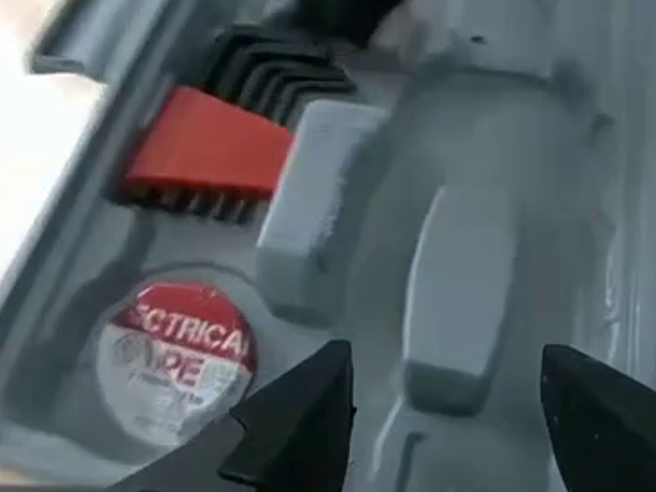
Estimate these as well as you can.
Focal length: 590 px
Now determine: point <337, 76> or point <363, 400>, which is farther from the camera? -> Point <337, 76>
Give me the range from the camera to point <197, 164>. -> 13.9 cm
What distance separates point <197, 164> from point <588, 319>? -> 9.2 cm
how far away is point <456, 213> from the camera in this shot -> 11.9 cm
